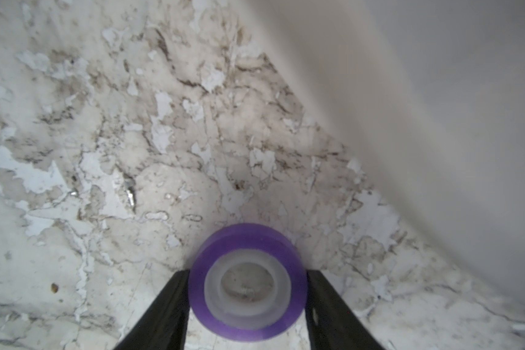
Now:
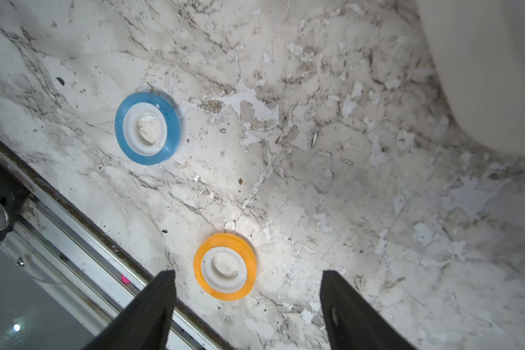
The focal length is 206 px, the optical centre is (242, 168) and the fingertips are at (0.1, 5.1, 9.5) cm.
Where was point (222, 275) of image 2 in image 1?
out of view
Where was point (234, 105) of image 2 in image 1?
out of view
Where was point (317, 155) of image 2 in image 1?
[146, 220]
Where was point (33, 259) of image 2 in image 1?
out of view
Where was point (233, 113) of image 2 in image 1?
out of view
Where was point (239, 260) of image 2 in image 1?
out of view
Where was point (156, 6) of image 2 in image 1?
out of view
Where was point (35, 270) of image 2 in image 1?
out of view
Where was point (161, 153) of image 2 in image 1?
out of view
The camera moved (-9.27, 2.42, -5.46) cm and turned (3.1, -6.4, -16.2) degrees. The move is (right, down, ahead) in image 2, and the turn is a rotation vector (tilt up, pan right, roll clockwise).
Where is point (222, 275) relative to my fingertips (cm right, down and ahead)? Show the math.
Match in image 1: out of view, so can't triangulate
Estimated depth ≈ 18.0 cm
Right of the camera ≈ -1.8 cm
Down from the camera ≈ 8.8 cm
From the fingertips = (right, down, depth) - fingertips = (-1.8, 8.8, 18.0) - (0.1, 5.1, 9.5) = (-1.9, 3.7, 8.5) cm
Between the fingers? no
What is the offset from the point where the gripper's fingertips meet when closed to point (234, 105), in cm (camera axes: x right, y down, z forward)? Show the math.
Match in image 1: out of view, so can't triangulate
Estimated depth ≈ 15.6 cm
Right of the camera ≈ -0.6 cm
Down from the camera ≈ -4.4 cm
From the fingertips = (right, down, depth) - fingertips = (-0.6, -4.4, 15.6) - (0.1, 5.1, 9.5) = (-0.7, -9.5, 6.1) cm
Between the fingers? no
